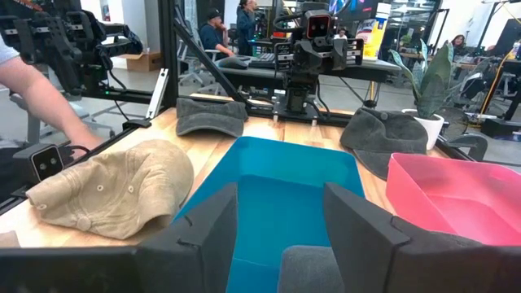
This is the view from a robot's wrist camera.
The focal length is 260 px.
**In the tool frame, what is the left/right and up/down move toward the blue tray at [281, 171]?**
0.028 metres right, then 0.135 metres down.

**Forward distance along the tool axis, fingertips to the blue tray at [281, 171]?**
0.305 metres forward.

